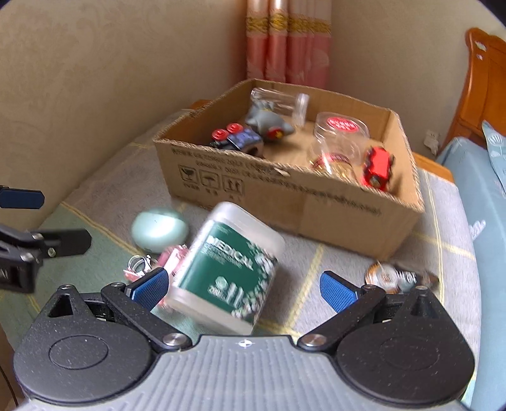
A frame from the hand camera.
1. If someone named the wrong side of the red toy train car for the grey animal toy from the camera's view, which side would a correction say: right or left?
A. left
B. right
A.
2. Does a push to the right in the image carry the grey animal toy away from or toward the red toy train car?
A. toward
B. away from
A.
